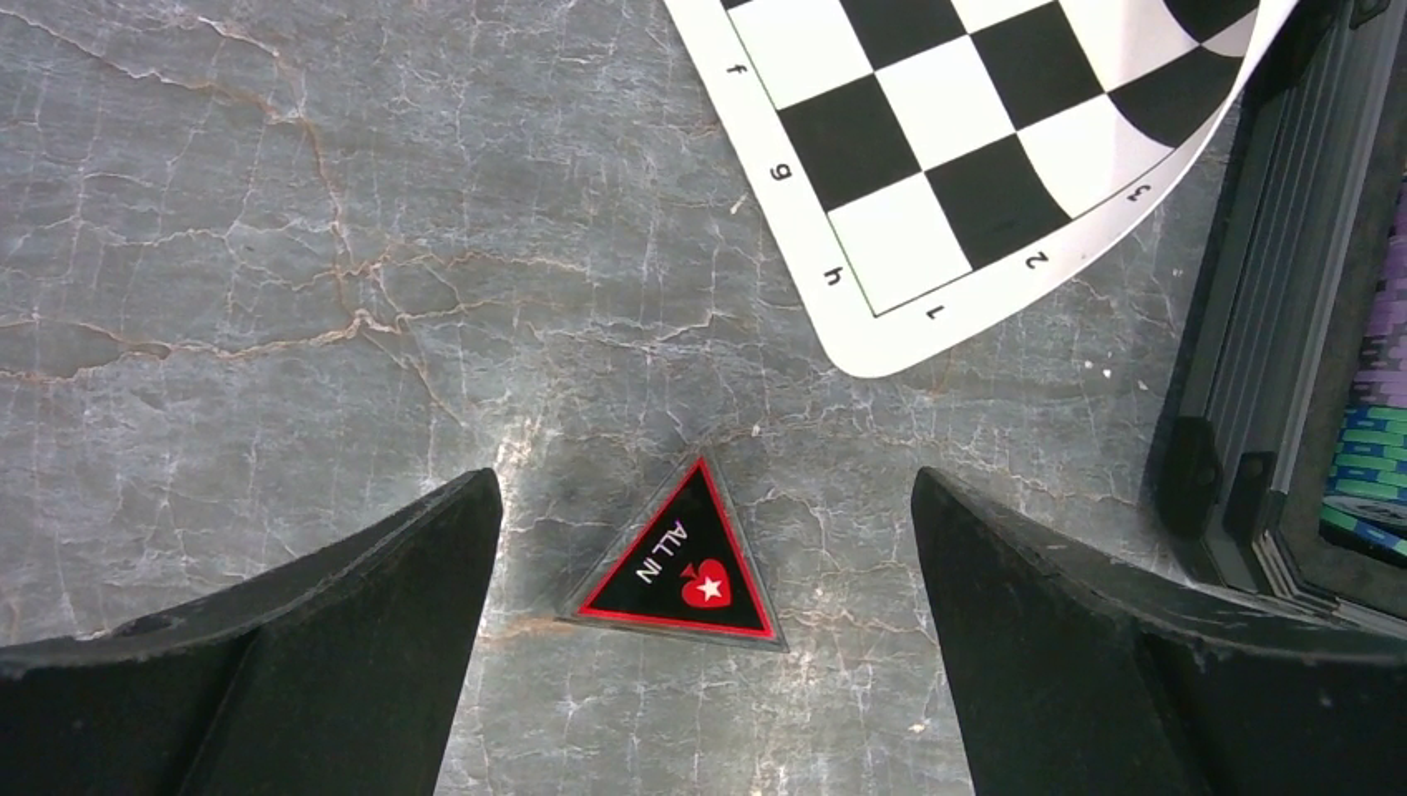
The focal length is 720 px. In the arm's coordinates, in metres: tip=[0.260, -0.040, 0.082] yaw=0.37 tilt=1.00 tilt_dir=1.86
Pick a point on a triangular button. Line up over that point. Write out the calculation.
Triangular button: at (671, 584)
Going straight down, the gripper lands at: (680, 487)
Offset right in the picture ≈ -0.002 m
Offset up in the picture ≈ -0.028 m
Picture right, in the arm's axes = (cos(yaw), sin(yaw)) = (cos(0.37), sin(0.37)) = (0.932, 0.362)
Picture up, in the arm's axes = (-sin(yaw), cos(yaw)) = (-0.362, 0.932)
Move = offset right * picture right + offset up * picture up = -0.002 * (0.932, 0.362) + (-0.028) * (-0.362, 0.932) = (0.008, -0.027) m
Target = tip + move = (0.260, -0.040) + (0.008, -0.027) = (0.268, -0.067) m
Length of the move = sqrt(0.008^2 + (-0.027)^2) = 0.028 m
Lined up before the move (within 0.02 m)? 0.028 >= 0.02, so no
